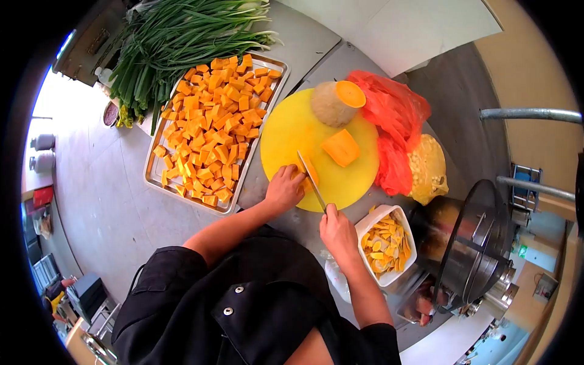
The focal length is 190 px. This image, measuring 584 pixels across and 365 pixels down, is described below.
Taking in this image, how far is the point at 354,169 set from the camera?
606 millimetres

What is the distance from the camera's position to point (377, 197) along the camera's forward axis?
2.307 feet

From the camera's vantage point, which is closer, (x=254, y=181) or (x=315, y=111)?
(x=315, y=111)

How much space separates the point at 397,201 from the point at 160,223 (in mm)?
1653

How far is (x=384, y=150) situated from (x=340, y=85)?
265 millimetres

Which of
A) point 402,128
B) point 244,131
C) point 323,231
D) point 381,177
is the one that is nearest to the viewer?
point 323,231

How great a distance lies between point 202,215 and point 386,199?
1.250 m

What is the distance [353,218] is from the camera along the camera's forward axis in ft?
2.267

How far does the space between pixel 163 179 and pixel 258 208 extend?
15.23 inches

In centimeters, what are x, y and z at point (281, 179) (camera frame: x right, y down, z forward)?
(-6.7, -4.2, 49.9)

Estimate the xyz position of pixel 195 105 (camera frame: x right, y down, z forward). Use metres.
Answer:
(-0.347, -0.278, 0.462)

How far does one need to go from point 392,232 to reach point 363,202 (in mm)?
160

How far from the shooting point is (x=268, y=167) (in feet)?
1.822

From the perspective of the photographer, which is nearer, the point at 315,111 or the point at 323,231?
the point at 323,231

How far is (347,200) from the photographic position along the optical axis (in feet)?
2.069

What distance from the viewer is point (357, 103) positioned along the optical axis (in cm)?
46.7

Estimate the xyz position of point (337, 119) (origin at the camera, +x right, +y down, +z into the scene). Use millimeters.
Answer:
(94, -225, 525)

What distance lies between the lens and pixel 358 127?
0.588 meters

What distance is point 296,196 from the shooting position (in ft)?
1.666

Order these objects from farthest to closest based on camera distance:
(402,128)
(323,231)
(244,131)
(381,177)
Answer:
(381,177) > (402,128) > (244,131) > (323,231)

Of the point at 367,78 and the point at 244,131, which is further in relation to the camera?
the point at 367,78

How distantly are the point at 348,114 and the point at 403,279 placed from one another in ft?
3.086

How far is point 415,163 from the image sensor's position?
657 millimetres
